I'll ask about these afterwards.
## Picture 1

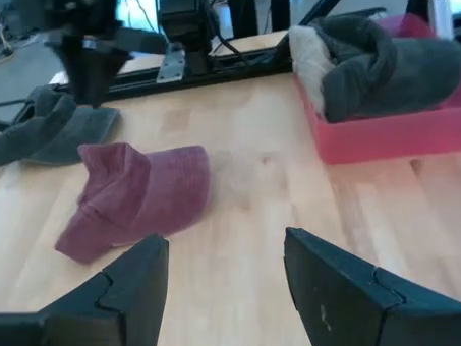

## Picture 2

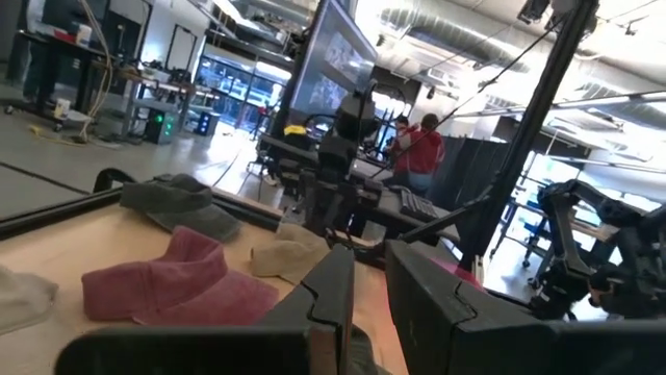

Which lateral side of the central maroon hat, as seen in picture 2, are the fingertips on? right
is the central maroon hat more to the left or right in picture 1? left
